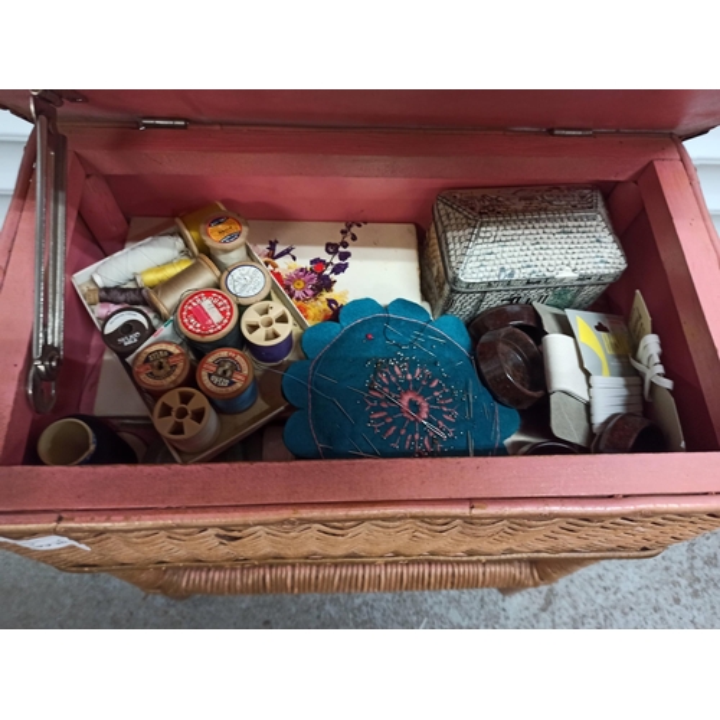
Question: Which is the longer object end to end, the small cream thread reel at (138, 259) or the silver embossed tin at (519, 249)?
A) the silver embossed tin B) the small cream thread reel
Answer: A) the silver embossed tin

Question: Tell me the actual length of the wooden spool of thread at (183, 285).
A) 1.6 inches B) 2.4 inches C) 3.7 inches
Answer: A) 1.6 inches

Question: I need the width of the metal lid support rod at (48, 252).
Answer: 0.5 inches.

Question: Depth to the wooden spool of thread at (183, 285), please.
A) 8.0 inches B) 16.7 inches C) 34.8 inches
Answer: B) 16.7 inches

